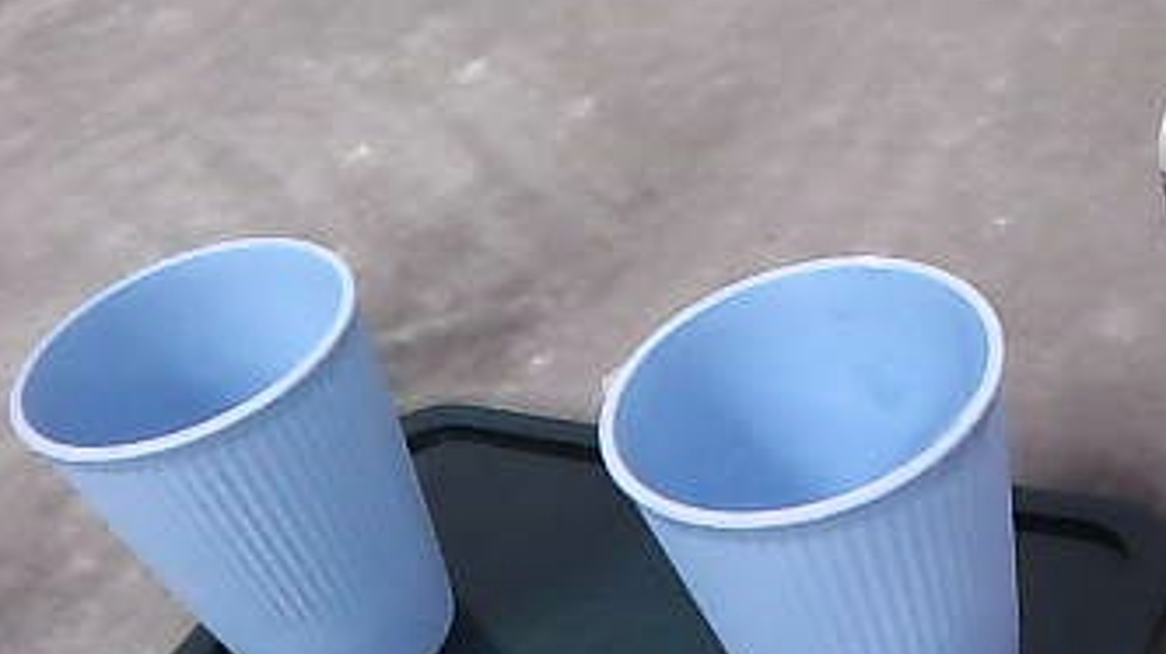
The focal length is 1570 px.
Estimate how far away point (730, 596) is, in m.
0.309
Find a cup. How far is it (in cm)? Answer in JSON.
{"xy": [246, 477], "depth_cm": 36.2}
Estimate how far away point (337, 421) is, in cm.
37.2
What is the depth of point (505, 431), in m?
0.500
